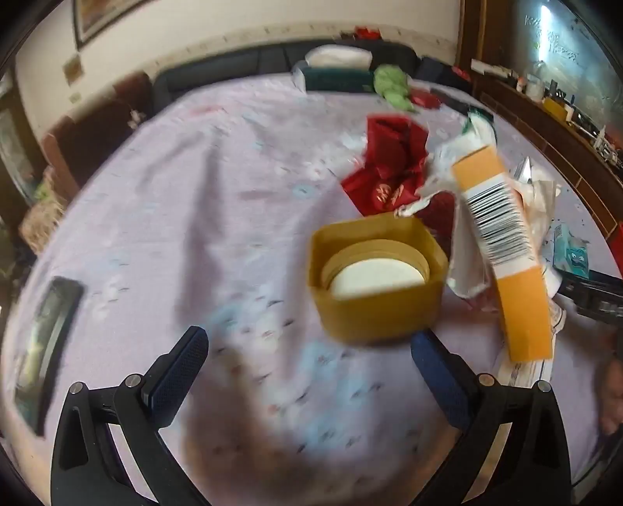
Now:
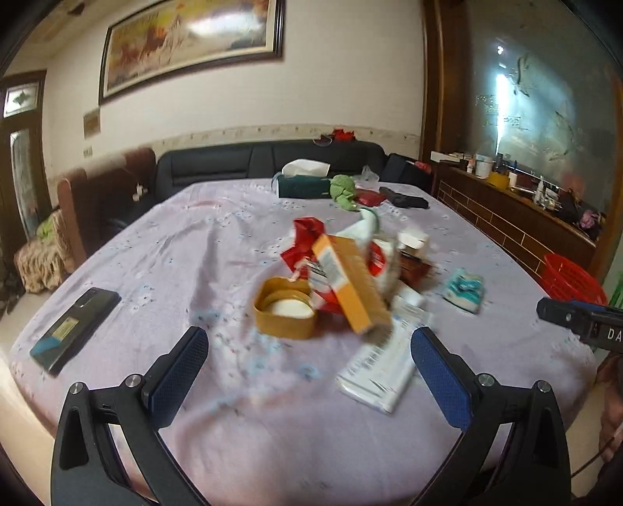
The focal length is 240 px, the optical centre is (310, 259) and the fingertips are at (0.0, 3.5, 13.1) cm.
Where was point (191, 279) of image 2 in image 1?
[178, 239]
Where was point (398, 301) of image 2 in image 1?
[547, 278]
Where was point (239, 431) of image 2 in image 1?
out of view
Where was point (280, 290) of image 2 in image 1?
[349, 247]
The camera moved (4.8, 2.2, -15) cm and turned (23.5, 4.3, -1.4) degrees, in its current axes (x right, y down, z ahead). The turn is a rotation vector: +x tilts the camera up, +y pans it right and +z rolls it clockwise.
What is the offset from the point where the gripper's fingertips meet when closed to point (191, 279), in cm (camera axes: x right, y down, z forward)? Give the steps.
Match in image 1: (178, 239)
Lens distortion: large, but it has little effect on this depth
Corrected for the turn = (178, 239) rotated by (-23.5, -4.3, 1.4) degrees = (145, 338)
Parallax in y = 338 - 279 = 59 px
Pixels from centre = 338 - 259 = 79 px
Depth = (focal length * move down - pixels from centre * move ahead) / parallax = (240 * 2.2 - 79 * (-15)) / 59 = (528 - (-1185)) / 59 = 1713 / 59 = 29.0 cm
Right of the camera ~ -15.8 cm
Down from the camera ~ 2.7 cm
Offset = (right, down, depth) - fingertips = (-15.8, 2.7, 29.0) - (0.0, 3.5, 13.1) = (-15.8, -0.8, 15.9) cm
Between the fingers? no
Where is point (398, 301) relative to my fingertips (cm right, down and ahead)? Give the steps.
Match in image 1: (547, 278)
Lens distortion: too large to triangulate
Depth by eye ~ 23.9 cm
Right of the camera ~ 9.3 cm
Down from the camera ~ 4.5 cm
Offset = (right, down, depth) - fingertips = (9.3, 4.5, 23.9) - (0.0, 3.5, 13.1) = (9.3, 1.0, 10.8) cm
Between the fingers? no
